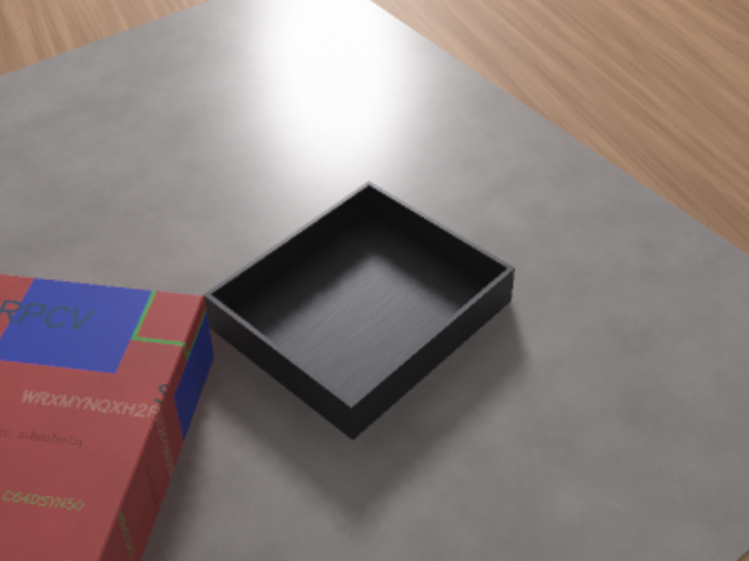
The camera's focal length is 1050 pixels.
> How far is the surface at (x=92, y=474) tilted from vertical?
Around 90°.
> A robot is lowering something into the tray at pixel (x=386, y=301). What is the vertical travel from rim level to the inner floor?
Around 22 mm.
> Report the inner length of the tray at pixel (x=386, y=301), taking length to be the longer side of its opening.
Around 117 mm.
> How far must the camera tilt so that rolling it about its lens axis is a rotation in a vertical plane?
Around 45°.
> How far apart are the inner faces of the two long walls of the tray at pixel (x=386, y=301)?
Around 100 mm.
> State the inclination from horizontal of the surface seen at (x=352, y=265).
Around 0°.
